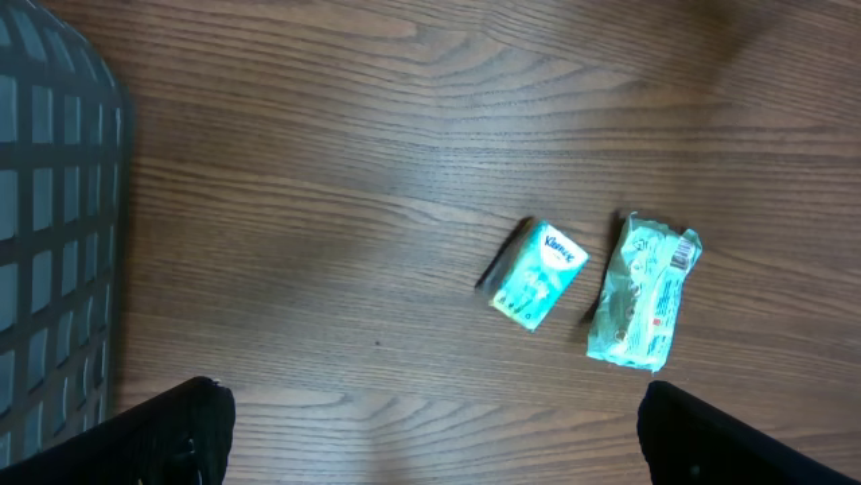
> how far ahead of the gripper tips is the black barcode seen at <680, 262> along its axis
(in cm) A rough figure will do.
24
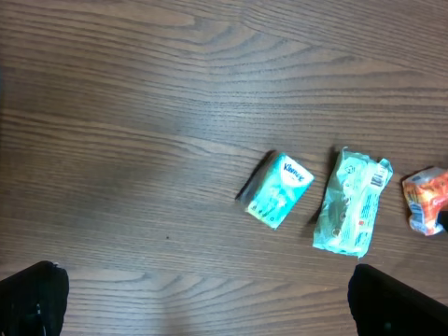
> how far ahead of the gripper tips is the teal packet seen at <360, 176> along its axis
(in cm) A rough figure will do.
23
